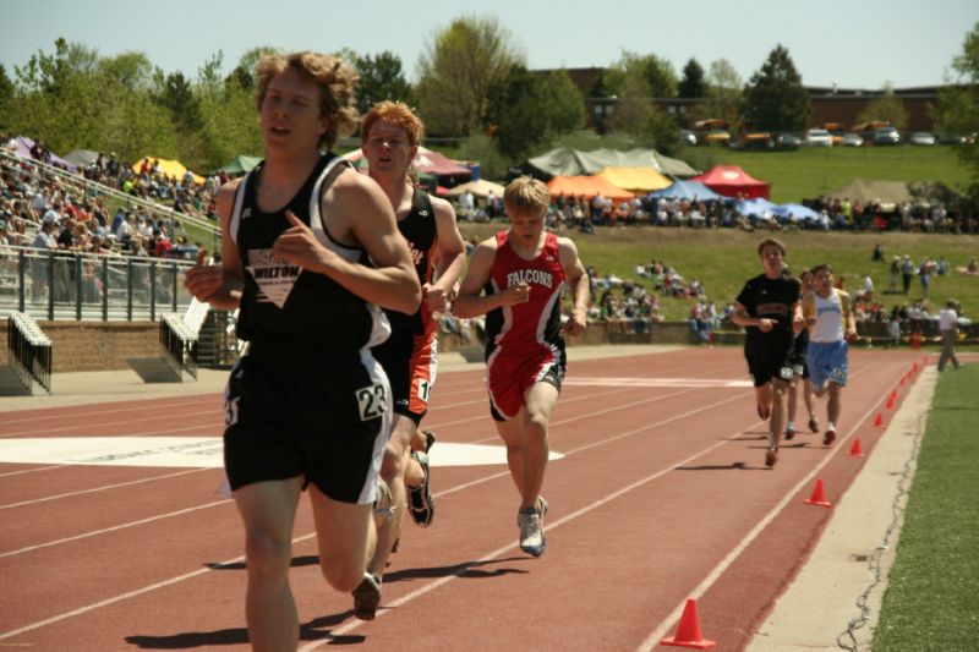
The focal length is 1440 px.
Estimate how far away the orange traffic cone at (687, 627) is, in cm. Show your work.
Opposite edges: (659, 643), (716, 643)
Real size ≈ 24.0 cm
Size in pixels = 716 - 659 = 57 px
Distance from the camera = focal length · real size / size in pixels = 1440 · 24.0 / 57 = 606.3 cm
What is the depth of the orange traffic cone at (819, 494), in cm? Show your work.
Opposite edges: (819, 477), (819, 506)
Real size ≈ 22.3 cm
Size in pixels = 506 - 477 = 29 px
Distance from the camera = focal length · real size / size in pixels = 1440 · 22.3 / 29 = 1107.3 cm
